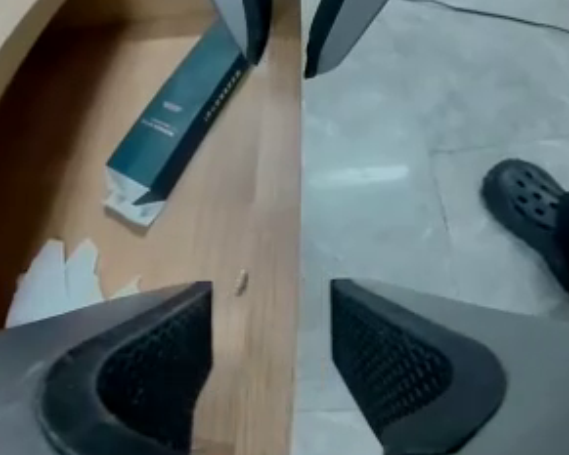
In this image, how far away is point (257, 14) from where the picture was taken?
10.6 centimetres

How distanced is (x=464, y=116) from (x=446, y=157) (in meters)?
0.11

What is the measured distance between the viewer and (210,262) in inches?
6.08

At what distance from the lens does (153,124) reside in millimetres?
172

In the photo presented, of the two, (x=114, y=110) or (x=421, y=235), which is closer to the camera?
(x=114, y=110)

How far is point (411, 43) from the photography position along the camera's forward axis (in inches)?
22.66

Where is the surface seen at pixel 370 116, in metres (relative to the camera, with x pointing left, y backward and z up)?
(-0.176, -0.551, 0.215)

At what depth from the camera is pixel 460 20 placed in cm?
57.0

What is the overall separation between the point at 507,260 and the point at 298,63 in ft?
1.73

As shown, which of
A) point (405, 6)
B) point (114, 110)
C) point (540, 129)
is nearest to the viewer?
point (114, 110)

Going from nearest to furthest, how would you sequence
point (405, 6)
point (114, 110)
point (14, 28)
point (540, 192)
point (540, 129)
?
point (14, 28) < point (114, 110) < point (540, 192) < point (540, 129) < point (405, 6)

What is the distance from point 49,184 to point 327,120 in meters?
0.51

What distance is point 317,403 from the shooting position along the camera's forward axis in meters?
0.45

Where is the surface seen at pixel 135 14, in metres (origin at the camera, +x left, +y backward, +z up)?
(0.126, -0.185, 0.170)

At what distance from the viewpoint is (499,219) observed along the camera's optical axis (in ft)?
1.56

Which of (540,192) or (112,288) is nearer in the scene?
(112,288)

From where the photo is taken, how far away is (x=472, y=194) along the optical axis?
492 millimetres

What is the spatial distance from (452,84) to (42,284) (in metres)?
0.72

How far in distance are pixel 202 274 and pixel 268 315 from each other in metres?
0.06

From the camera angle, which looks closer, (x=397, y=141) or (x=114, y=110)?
(x=114, y=110)

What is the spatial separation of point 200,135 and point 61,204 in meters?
0.10

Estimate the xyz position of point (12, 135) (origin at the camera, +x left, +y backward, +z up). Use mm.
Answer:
(228, -184, 61)

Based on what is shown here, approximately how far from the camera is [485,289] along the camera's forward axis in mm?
456
